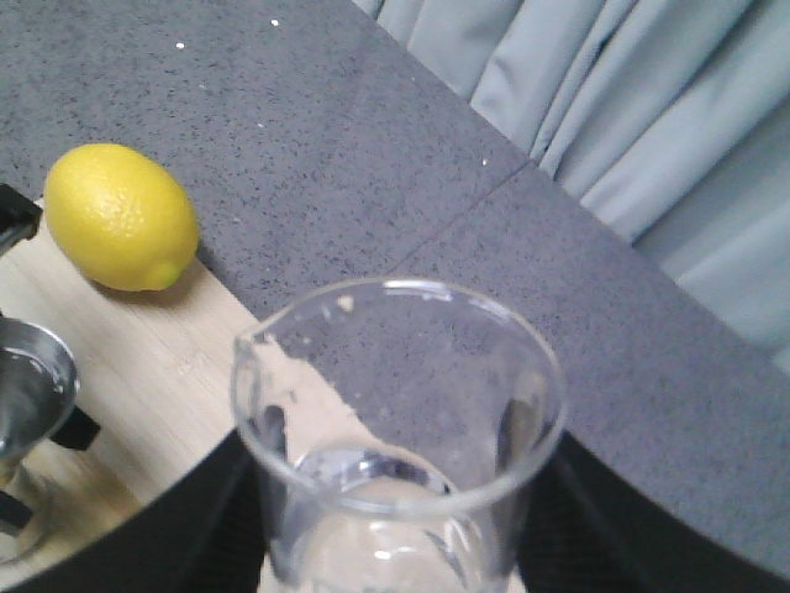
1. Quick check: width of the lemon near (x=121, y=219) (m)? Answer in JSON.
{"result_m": 0.079}
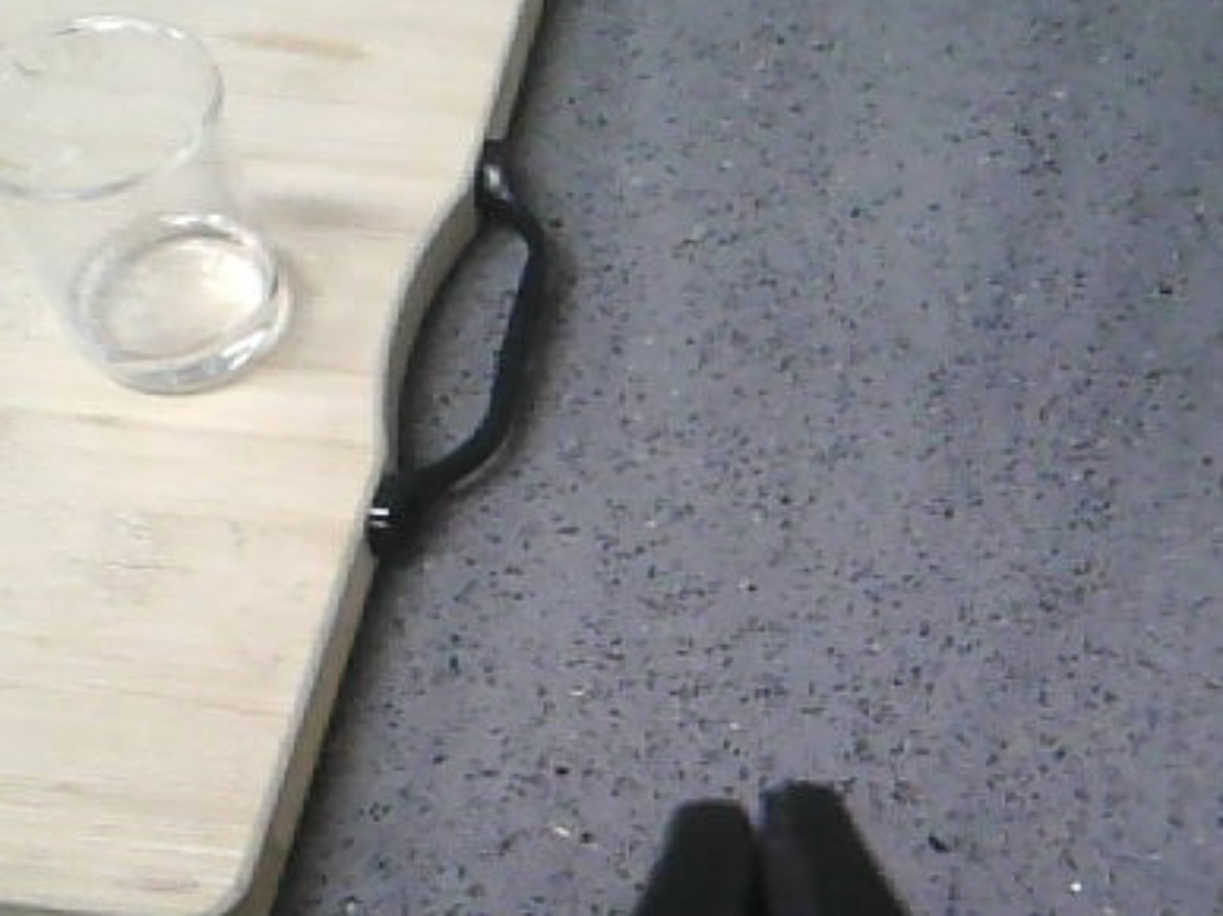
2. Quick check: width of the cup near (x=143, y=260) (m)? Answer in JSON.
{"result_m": 0.040}
